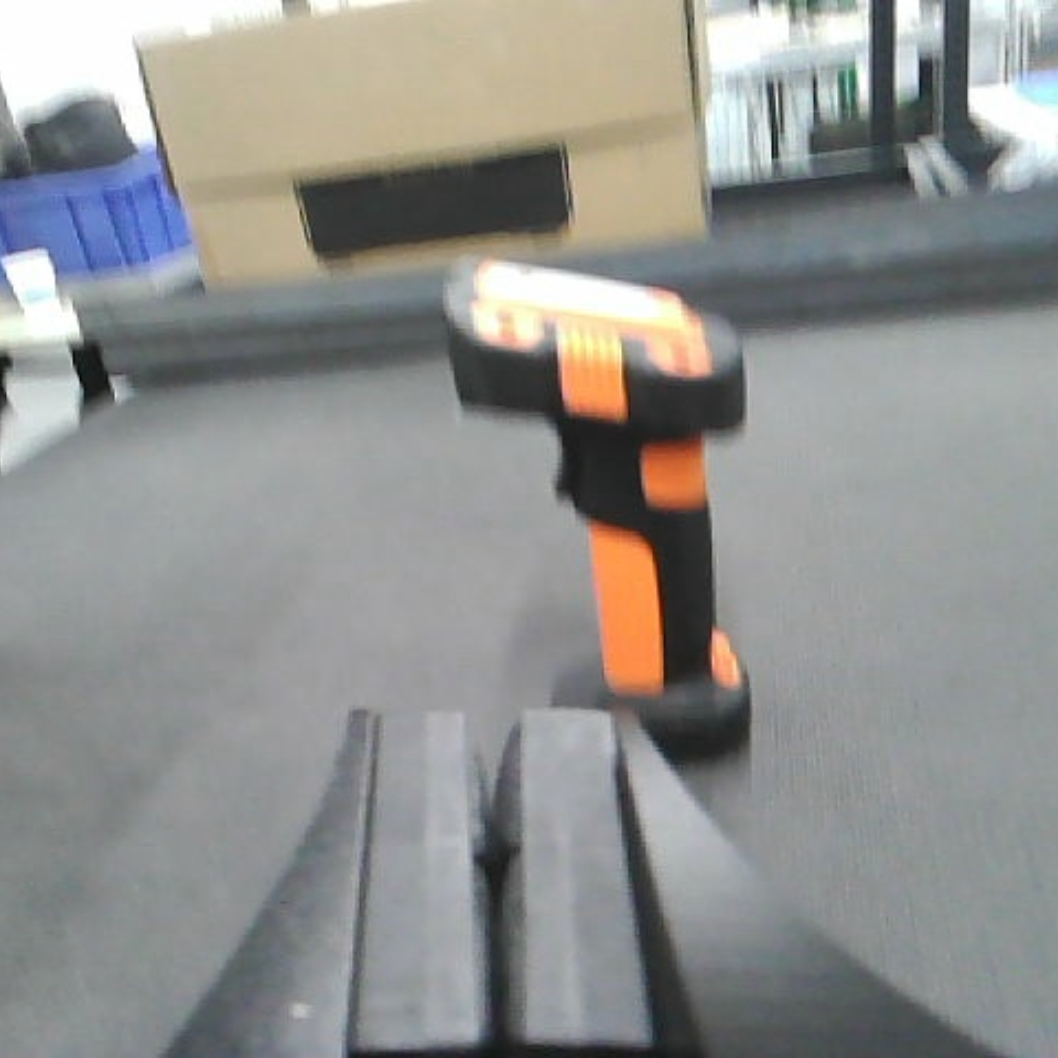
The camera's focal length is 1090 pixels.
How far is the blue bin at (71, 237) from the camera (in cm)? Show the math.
Actual size ≈ 16.9 cm
Opposite edges: (60, 174), (78, 276)
Size in the image = √((78 − 60)² + (276 − 174)²) = 104 px
Depth = focal length × actual size / size in the image = 1090 × 16.9 / 104 = 177.1 cm
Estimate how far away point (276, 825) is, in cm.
41.6
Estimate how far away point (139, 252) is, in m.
1.946
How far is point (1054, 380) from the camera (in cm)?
70.7
